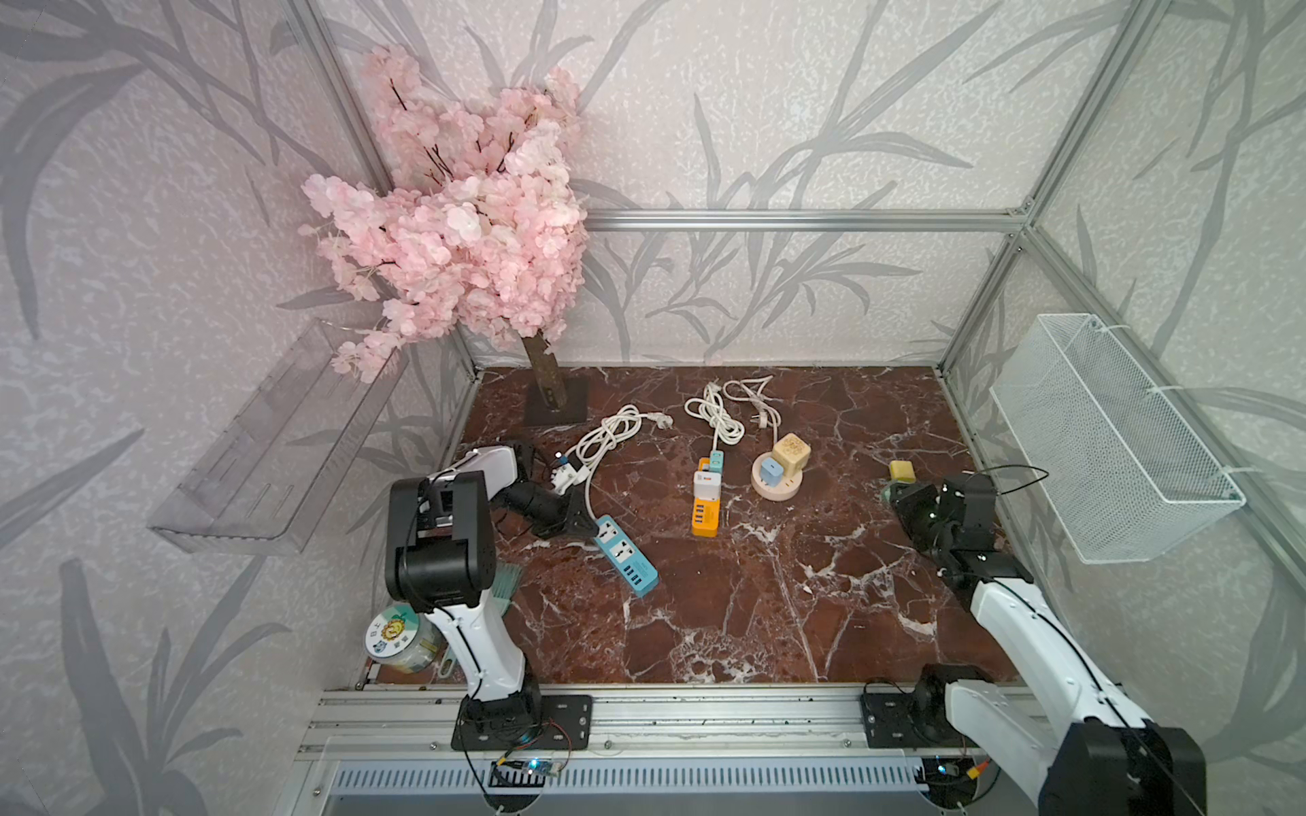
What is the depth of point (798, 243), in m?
1.028
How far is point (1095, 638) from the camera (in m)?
0.837
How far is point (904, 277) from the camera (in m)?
1.093
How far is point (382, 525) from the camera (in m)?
0.931
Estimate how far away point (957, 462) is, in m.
1.059
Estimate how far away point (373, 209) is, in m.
0.625
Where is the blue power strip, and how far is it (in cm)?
(642, 574), 86.9 cm
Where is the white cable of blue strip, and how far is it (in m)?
(622, 424), 1.093 m
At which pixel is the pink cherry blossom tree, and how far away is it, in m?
(476, 234), 0.591 m
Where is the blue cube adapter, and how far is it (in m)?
(772, 472), 0.960 m
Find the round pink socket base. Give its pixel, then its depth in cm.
(789, 485), 99.1 cm
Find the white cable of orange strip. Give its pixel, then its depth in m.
(728, 431), 1.069 m
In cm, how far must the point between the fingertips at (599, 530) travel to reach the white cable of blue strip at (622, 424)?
26.1
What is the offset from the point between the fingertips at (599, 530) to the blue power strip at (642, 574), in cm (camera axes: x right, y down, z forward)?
8.2, 6.7, -4.3
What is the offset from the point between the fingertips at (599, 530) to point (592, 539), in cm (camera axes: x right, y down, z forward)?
-1.4, 2.0, 1.1
